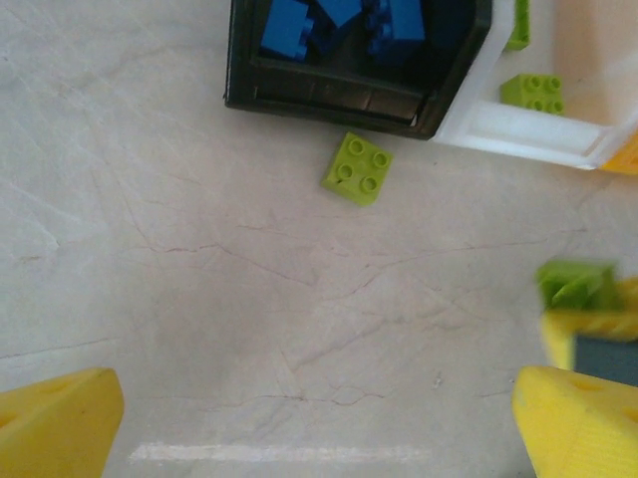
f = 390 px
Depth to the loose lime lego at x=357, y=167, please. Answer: roughly 22.8 centimeters
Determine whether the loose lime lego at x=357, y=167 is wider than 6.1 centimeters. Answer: no
